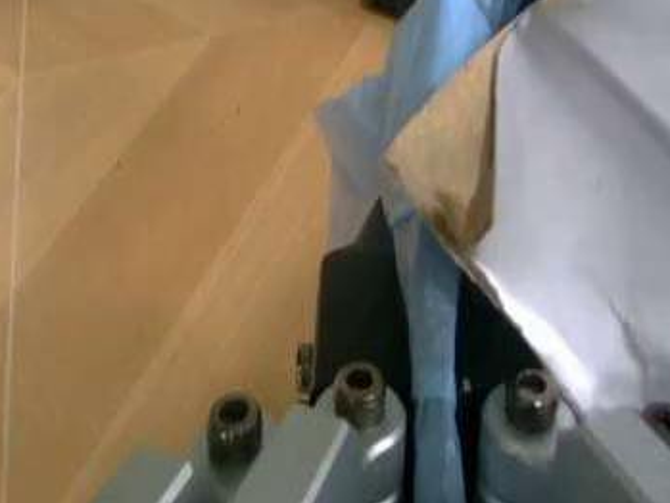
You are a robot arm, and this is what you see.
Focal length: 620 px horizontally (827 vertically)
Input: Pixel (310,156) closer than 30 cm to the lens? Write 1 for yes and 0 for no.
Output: 0
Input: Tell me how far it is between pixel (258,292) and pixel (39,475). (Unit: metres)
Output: 0.200 m
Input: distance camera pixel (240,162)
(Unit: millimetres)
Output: 615 mm
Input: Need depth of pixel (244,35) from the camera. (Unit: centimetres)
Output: 68.8 cm
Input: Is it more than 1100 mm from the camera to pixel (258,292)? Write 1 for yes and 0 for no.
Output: 0
